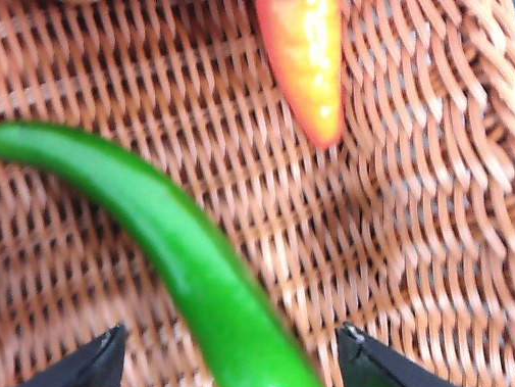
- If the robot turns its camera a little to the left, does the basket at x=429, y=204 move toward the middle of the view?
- no
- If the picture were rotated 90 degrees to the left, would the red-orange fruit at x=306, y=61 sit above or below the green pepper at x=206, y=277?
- above
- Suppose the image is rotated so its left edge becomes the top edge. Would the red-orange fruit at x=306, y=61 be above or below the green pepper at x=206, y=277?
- below
